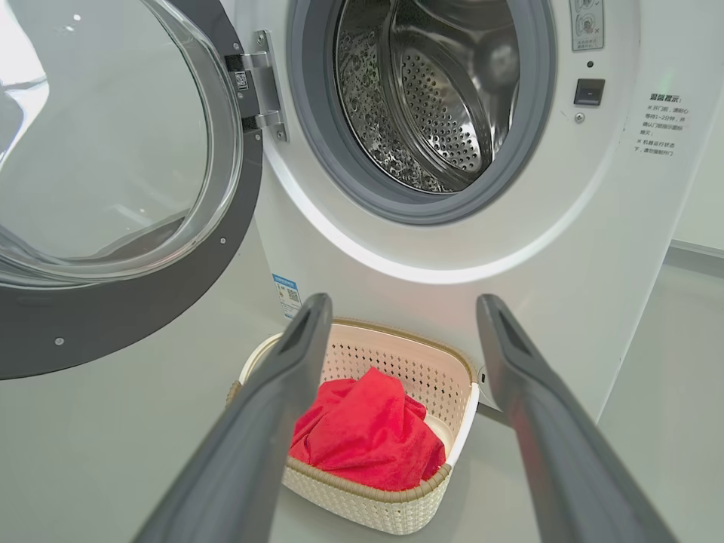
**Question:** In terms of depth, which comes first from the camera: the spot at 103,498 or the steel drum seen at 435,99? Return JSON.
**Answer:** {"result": "spot at 103,498"}

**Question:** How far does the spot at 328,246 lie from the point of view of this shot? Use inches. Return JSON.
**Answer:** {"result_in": 21.6}

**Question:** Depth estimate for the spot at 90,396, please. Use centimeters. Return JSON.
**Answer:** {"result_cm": 65.1}

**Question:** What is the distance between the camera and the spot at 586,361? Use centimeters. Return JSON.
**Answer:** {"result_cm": 39.2}

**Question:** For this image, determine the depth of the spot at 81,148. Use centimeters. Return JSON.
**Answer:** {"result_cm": 35.3}

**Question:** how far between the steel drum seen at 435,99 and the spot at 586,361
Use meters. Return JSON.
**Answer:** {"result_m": 0.554}

